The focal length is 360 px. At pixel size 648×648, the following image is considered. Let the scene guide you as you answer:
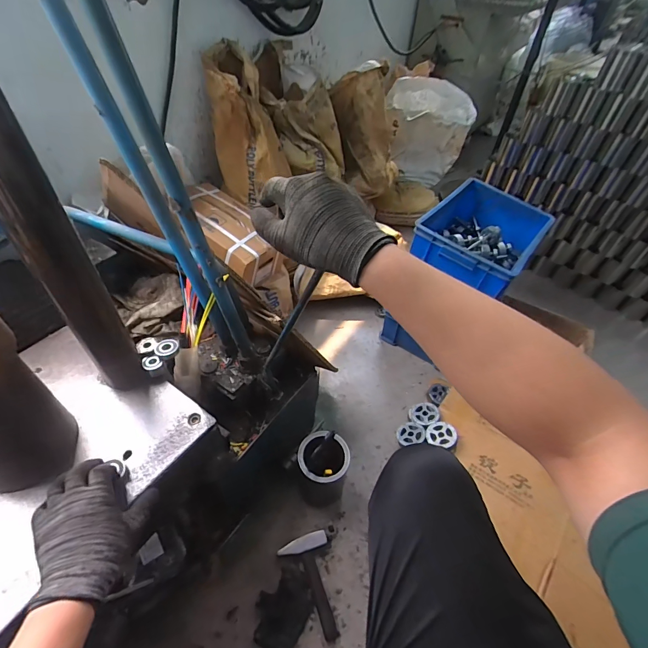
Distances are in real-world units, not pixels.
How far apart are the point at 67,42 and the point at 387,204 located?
1.53 m

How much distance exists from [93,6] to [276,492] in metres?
0.91

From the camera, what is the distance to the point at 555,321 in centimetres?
127.2

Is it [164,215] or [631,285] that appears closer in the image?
[164,215]

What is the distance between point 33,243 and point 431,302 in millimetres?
438

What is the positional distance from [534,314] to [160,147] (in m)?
1.31

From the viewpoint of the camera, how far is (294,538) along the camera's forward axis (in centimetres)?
85.6

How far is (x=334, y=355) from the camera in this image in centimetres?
126.0

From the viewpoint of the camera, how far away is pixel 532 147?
4.569 feet

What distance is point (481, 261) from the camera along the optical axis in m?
0.94

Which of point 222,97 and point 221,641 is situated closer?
point 221,641

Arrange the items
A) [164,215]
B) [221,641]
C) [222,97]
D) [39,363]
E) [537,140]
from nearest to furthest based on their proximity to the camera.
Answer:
1. [164,215]
2. [39,363]
3. [221,641]
4. [222,97]
5. [537,140]

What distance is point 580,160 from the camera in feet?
4.36

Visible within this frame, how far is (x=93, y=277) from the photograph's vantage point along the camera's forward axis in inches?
18.90

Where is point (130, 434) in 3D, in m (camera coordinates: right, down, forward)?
(-0.305, 0.174, 0.572)

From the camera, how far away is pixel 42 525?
1.391 feet

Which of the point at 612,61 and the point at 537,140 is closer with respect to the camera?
the point at 612,61

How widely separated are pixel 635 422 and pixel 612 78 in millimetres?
1406

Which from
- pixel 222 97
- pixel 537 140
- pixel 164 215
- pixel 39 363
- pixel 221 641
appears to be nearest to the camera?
pixel 164 215

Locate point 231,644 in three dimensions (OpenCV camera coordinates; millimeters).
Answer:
(-189, 651, 736)

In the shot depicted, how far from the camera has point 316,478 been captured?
0.81 meters

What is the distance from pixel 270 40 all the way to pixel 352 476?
149.8 centimetres

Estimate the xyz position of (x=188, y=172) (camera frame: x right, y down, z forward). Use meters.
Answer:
(-0.460, -0.514, 1.227)
